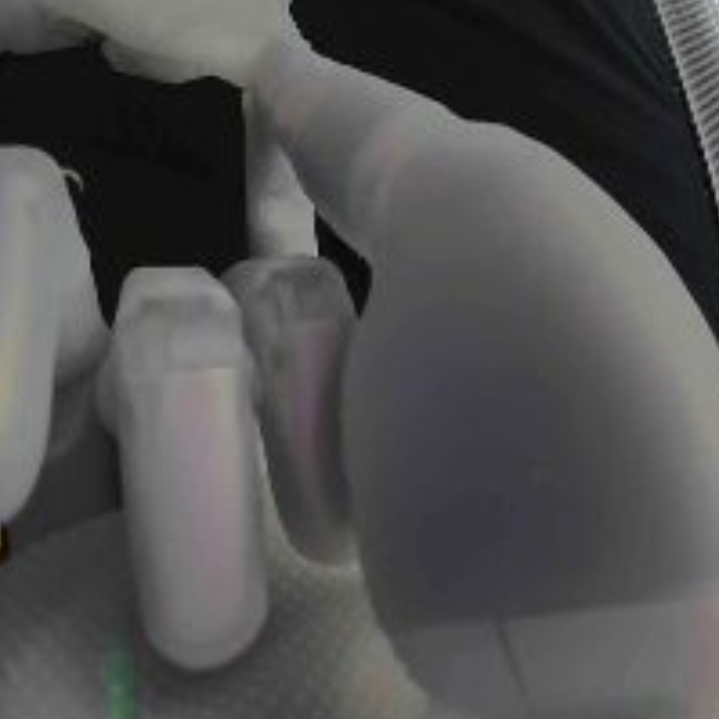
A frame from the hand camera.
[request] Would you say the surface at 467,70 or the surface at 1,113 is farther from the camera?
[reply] the surface at 467,70
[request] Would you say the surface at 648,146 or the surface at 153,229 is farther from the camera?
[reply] the surface at 648,146
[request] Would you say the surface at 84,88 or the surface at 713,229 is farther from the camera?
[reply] the surface at 713,229
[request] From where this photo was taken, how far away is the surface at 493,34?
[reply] about 95.7 cm
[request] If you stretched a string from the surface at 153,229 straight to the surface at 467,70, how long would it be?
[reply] about 67.3 cm
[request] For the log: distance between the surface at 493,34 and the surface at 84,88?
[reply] about 84.9 cm
